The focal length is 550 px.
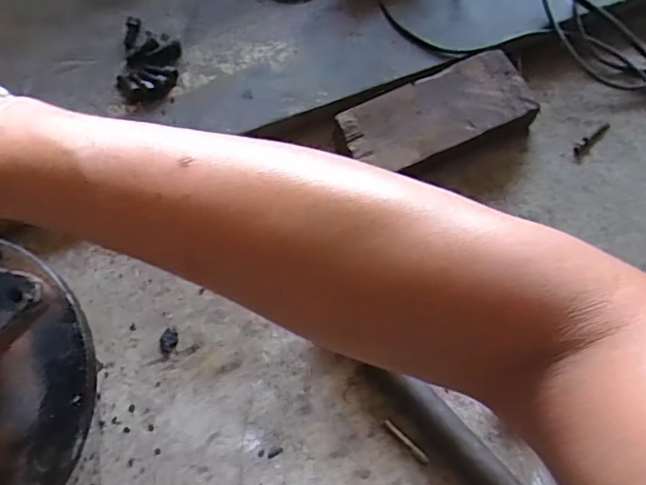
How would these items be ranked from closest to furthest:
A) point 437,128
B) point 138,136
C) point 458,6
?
point 138,136
point 437,128
point 458,6

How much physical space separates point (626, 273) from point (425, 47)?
0.529 m

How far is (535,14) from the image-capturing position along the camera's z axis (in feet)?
2.158

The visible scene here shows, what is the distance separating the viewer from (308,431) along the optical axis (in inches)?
21.59

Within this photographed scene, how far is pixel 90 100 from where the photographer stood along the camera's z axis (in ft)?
2.211

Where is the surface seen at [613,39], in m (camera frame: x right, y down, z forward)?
(0.361, -0.252, 0.683)

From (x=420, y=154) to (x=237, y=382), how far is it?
312mm

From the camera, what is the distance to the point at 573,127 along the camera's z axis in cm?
64.9

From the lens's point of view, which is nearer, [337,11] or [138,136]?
[138,136]

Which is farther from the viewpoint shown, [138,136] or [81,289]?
[81,289]

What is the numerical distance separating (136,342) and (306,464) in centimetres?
21.9

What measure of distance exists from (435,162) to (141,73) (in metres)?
0.362

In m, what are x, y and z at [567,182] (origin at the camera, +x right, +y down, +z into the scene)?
(0.276, -0.067, 0.619)

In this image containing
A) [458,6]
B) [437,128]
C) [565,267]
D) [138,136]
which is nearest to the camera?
[565,267]

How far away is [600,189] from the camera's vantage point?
0.611 m

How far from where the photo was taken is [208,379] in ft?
1.892

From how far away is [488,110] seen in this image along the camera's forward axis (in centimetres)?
61.2

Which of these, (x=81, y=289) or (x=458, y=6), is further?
(x=458, y=6)

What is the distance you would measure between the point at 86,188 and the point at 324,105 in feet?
1.534

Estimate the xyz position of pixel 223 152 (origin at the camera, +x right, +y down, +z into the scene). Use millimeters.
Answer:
(-39, -35, 217)

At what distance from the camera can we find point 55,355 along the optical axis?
0.482m

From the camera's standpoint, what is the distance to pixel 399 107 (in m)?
0.622

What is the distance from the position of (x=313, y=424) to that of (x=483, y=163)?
1.109ft
